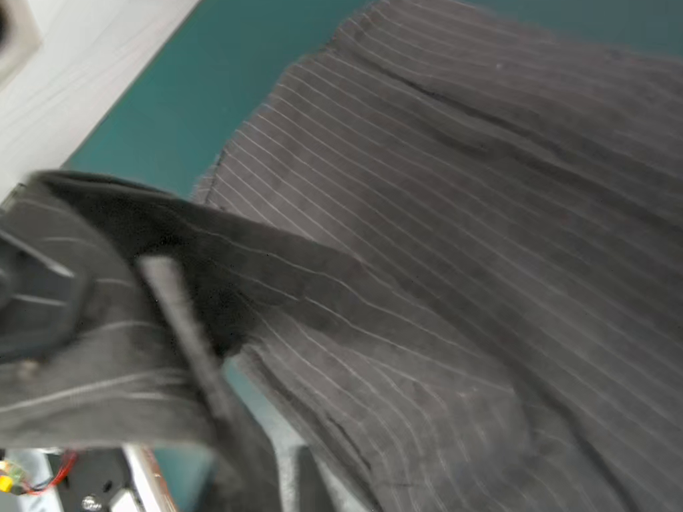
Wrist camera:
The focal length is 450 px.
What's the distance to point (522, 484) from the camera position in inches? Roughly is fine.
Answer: 11 inches
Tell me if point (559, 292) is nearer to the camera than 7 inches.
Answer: no
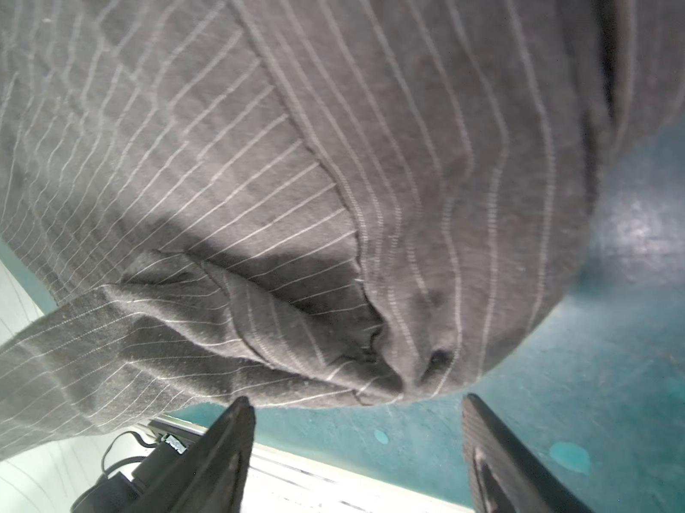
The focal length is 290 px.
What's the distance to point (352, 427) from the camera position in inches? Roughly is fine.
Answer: 9 inches
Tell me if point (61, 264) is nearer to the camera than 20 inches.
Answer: yes
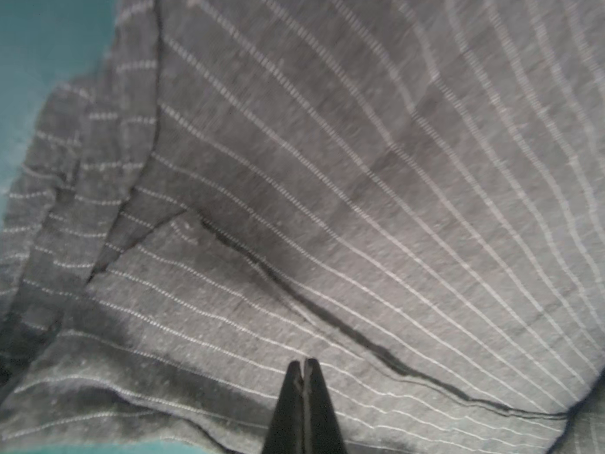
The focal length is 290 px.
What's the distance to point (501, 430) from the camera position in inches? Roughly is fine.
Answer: 8 inches
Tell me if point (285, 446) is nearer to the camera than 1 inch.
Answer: no
